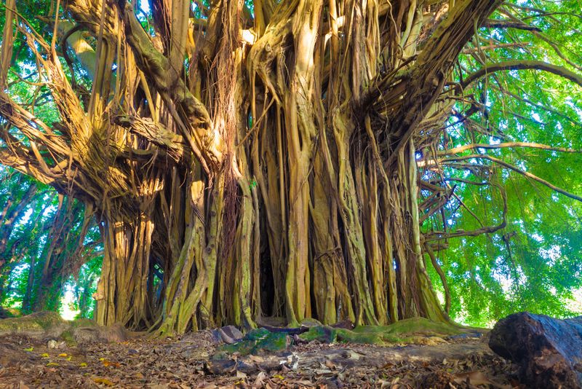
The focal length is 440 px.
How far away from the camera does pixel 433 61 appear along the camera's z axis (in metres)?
3.26

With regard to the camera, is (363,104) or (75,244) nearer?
(363,104)

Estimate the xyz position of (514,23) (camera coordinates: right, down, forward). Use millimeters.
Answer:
(2285, -1743, 4504)

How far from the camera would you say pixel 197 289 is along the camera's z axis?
3.77 metres

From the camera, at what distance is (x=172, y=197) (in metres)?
4.61

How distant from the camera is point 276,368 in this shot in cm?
192

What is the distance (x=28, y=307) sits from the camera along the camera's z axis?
7.20 meters

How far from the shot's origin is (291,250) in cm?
384

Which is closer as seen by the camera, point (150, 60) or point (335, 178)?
point (150, 60)

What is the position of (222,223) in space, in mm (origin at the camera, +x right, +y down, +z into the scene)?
(-623, 260, 3994)

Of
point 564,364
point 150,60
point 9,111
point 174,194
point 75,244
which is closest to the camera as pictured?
point 564,364

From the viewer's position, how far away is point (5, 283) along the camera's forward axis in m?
8.74

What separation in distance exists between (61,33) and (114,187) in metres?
2.60

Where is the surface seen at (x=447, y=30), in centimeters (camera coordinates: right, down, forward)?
(110, -114, 308)

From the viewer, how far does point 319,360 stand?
2.03 m

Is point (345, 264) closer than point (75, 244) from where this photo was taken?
Yes

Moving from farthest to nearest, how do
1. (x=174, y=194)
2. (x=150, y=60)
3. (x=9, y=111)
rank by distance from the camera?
(x=174, y=194) → (x=9, y=111) → (x=150, y=60)

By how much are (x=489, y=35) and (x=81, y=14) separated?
4.09 meters

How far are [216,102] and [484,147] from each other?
10.4 ft

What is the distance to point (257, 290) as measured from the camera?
156 inches

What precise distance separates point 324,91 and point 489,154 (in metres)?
3.04

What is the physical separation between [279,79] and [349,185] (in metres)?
1.31

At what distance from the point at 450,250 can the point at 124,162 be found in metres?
5.89
